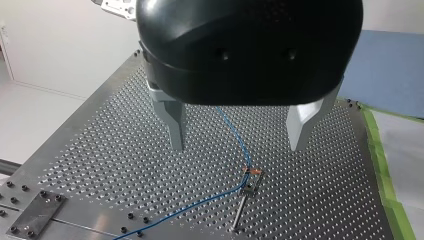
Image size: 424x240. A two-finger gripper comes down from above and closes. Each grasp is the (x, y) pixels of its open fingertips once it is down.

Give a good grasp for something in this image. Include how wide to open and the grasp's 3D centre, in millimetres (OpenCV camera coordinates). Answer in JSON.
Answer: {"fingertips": [[237, 176], [265, 186]], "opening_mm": 51, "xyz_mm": [62, 89, 518]}

